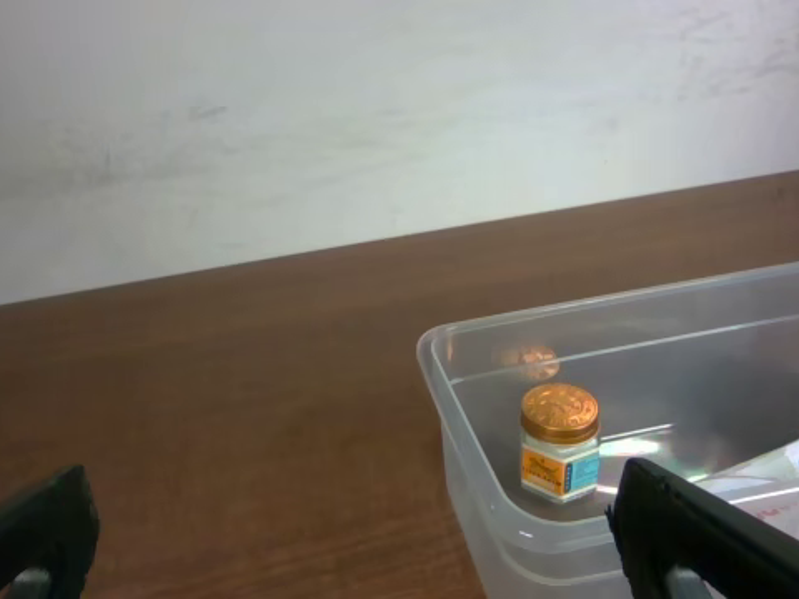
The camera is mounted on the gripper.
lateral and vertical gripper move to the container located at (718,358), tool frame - 21.2 centimeters right, 9.7 centimeters down
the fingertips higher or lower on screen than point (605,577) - higher
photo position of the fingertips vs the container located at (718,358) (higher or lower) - lower
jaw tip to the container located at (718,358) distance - 30.6 centimeters
